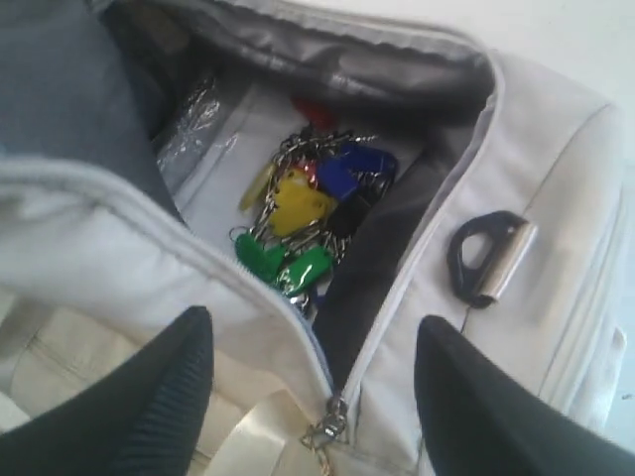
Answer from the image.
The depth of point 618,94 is 45.2 centimetres.
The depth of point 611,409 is 34.5 centimetres.
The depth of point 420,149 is 39.6 centimetres.
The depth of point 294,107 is 43.9 centimetres.
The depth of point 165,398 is 8.5 centimetres.
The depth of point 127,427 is 6.9 centimetres.
